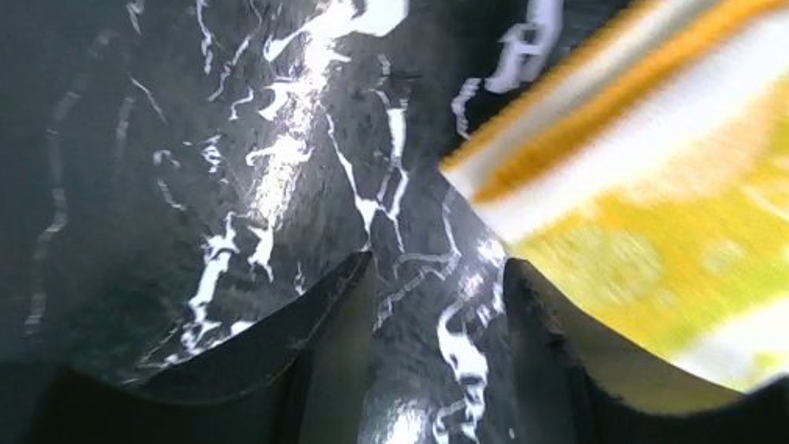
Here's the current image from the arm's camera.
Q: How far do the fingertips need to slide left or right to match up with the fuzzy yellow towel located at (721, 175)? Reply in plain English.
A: 8.6 cm right, approximately.
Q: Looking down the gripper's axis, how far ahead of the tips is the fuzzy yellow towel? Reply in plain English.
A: 4.4 cm more.
